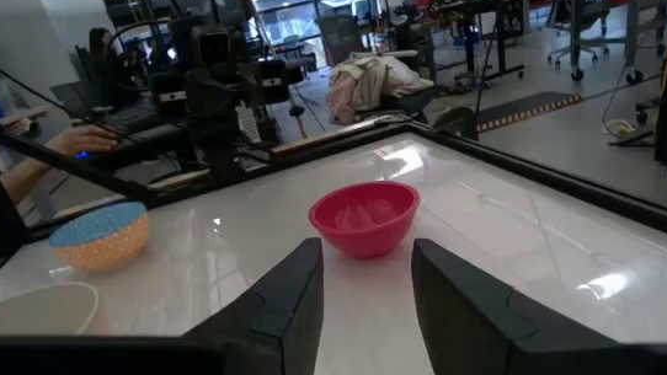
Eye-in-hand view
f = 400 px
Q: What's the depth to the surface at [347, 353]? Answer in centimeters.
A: 30.9 cm
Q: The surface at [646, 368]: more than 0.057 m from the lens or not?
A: no
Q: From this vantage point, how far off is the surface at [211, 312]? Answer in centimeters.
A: 39.0 cm
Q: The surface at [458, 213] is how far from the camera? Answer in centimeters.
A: 46.8 cm
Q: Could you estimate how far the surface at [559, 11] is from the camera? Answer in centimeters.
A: 382.9 cm
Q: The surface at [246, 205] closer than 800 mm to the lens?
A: yes
